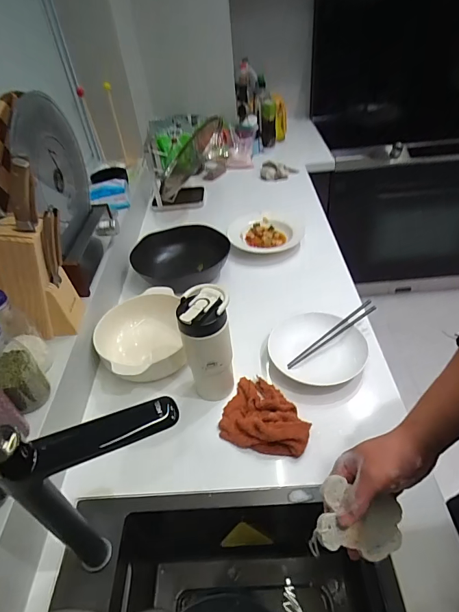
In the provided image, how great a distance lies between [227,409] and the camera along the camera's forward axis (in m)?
0.729

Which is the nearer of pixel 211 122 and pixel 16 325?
pixel 16 325

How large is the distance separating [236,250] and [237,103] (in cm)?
77.4

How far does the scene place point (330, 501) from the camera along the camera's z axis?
1.400 feet

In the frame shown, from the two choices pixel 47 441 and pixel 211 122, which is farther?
pixel 211 122

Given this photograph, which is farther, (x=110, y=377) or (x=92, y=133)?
(x=92, y=133)

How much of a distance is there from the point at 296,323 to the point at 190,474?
1.229 ft

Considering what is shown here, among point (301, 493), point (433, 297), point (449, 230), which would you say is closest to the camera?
point (301, 493)

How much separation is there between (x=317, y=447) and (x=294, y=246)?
58.0 centimetres

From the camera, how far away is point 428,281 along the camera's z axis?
204.3 centimetres

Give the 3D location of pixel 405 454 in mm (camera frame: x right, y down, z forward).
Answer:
(184, 156, 406)

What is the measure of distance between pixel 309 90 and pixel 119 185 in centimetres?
132.6

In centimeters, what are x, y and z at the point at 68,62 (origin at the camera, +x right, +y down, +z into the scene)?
(-46.2, -69.7, 111.0)

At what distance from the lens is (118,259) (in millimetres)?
1322

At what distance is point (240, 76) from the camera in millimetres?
1656

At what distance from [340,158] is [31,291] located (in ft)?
4.389

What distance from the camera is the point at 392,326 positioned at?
7.035 ft

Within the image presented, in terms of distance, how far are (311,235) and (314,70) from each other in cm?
130.8

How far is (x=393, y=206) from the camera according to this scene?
1689 millimetres

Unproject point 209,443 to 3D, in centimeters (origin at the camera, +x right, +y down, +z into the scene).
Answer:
(-3.4, 24.1, 67.6)

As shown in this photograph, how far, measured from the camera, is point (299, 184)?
1.501m

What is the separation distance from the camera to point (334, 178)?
1579mm

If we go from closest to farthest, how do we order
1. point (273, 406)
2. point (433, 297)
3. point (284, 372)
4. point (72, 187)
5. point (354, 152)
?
point (273, 406), point (284, 372), point (72, 187), point (354, 152), point (433, 297)
